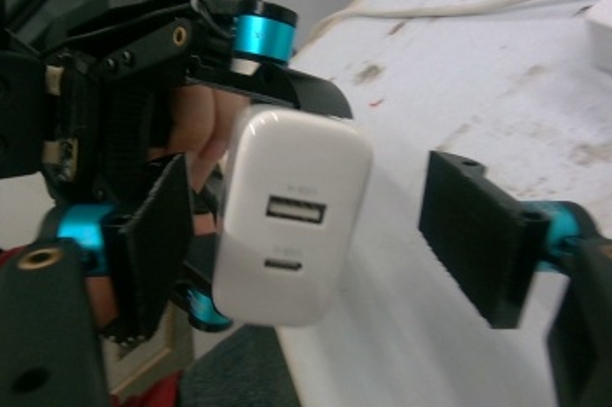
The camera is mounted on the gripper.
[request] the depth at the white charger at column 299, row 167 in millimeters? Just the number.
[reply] 73
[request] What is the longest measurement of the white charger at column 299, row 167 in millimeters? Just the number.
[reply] 46
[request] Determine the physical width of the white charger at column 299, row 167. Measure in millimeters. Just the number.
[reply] 27
